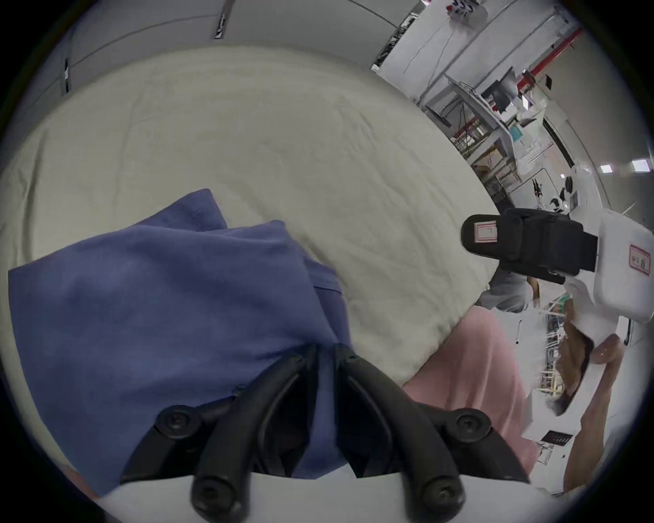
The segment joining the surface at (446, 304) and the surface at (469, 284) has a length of eight centimetres.
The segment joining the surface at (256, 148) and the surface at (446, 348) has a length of twenty-nine centimetres.
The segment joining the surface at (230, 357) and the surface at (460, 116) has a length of two hundred forty-three centimetres.
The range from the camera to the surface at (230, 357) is nine centimetres.
